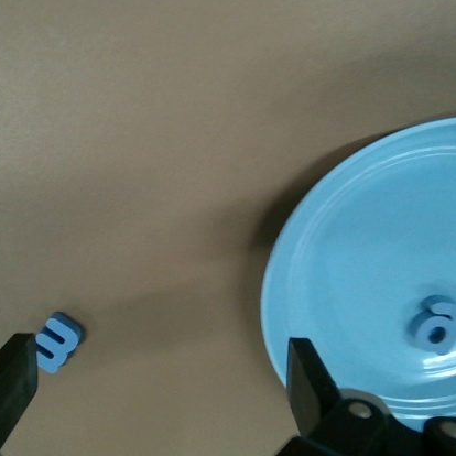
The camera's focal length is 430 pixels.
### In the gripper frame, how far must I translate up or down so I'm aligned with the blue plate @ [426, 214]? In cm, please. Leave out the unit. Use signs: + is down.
-4.6

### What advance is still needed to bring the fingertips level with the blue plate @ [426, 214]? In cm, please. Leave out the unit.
7.2

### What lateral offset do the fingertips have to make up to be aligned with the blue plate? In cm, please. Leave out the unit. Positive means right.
14.0

